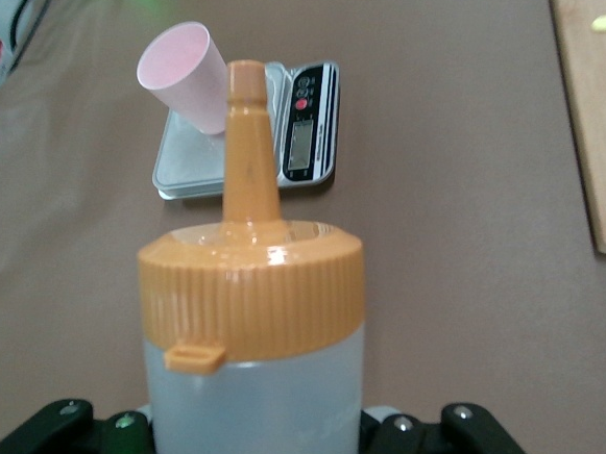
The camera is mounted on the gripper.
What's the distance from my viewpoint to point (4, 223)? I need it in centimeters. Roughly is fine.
57 cm

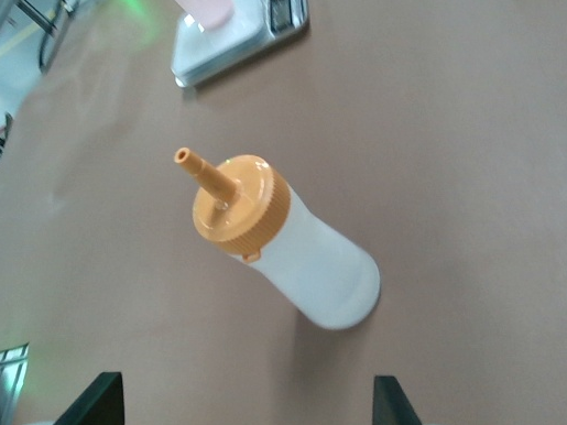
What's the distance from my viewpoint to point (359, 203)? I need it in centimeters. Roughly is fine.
38 cm

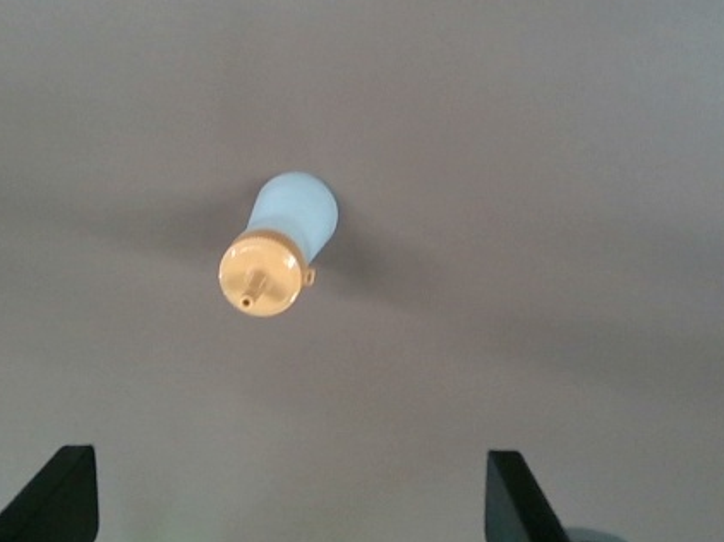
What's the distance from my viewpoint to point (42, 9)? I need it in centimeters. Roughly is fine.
51 cm

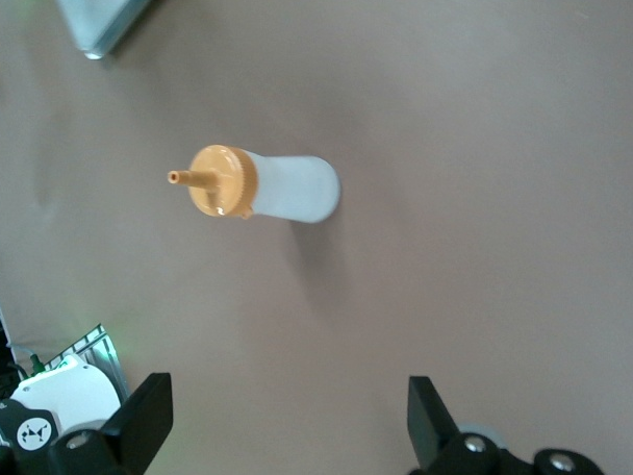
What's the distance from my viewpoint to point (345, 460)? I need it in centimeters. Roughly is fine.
43 cm

